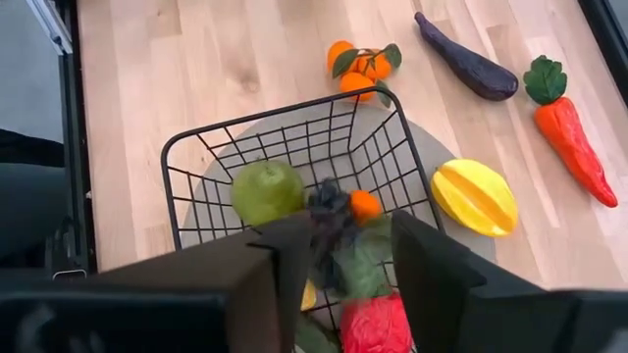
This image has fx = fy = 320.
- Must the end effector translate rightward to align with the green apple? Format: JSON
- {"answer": false}
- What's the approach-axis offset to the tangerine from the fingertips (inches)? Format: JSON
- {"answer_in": 8.0}
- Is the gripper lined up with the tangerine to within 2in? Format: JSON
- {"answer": false}
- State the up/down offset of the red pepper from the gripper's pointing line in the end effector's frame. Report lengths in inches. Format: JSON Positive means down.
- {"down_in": 7.3}
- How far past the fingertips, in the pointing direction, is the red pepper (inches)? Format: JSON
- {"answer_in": 5.5}
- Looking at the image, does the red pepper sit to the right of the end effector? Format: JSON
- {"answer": true}
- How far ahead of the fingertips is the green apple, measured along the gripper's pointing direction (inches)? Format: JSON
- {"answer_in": 7.9}
